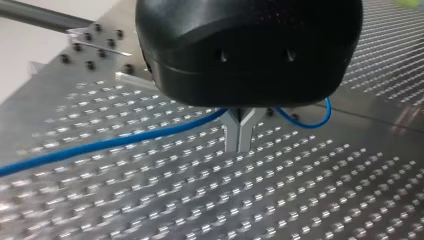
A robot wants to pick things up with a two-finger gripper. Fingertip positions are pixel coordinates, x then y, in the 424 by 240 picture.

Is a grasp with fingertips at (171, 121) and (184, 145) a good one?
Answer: Yes

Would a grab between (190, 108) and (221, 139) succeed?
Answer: Yes

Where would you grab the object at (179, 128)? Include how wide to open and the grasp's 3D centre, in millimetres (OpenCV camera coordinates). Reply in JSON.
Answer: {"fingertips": [[167, 123], [181, 144]], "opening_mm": 30, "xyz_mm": [-39, 4, 290]}

